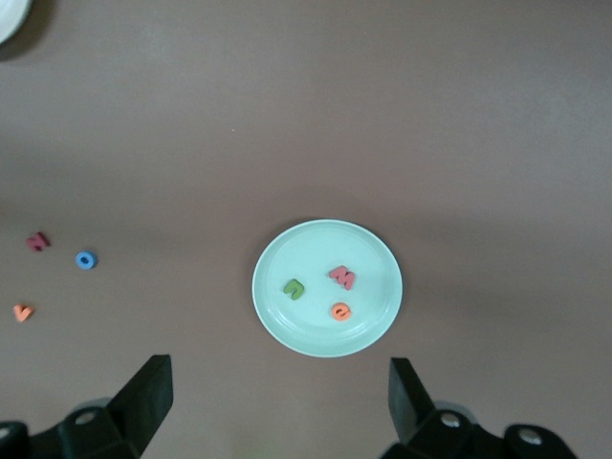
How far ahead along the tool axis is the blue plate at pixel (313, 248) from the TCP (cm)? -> 33.3 cm
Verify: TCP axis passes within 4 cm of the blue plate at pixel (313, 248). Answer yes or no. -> yes
